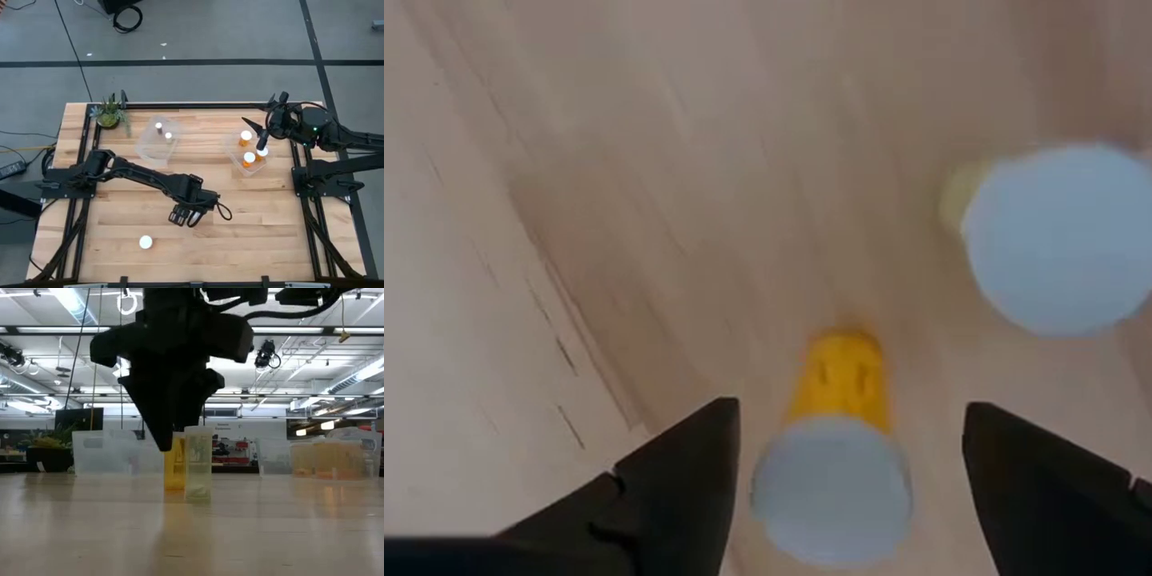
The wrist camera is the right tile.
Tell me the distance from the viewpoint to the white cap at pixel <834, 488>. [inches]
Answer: 3.6 inches, roughly.
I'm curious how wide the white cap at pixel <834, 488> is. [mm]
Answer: 25 millimeters or so.
